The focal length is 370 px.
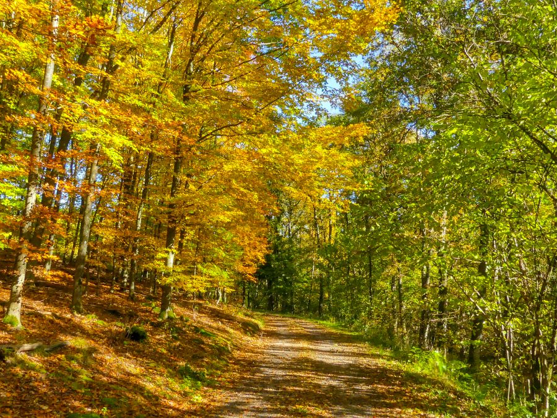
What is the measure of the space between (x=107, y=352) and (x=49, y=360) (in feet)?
5.96

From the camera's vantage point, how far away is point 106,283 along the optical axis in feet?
69.8

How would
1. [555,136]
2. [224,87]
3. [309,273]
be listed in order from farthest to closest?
1. [309,273]
2. [224,87]
3. [555,136]

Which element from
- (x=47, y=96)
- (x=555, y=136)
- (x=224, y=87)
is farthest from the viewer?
(x=224, y=87)

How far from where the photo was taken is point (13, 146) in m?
15.0

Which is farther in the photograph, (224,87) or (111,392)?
(224,87)

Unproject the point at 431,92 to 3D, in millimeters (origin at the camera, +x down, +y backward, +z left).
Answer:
(-3773, -12225, -4941)

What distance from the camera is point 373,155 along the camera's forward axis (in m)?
15.6

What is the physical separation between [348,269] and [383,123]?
2007 centimetres

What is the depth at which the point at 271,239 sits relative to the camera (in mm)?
42303

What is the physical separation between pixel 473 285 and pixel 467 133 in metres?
3.73

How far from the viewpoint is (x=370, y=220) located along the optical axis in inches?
334

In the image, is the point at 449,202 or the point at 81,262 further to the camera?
the point at 81,262

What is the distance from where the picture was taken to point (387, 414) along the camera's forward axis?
7.87m

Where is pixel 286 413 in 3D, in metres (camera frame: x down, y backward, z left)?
(4.37, -7.88, -0.17)

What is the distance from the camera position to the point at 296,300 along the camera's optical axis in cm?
5001

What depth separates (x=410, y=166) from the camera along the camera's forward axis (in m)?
8.15

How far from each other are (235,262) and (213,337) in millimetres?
5762

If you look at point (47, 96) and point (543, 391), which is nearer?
point (543, 391)

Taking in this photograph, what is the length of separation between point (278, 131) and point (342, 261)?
68.6 ft

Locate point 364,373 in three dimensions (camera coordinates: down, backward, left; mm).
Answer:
(5023, -11383, -2594)

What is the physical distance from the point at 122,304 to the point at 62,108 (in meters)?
8.66

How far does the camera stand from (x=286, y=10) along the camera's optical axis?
9.72 m
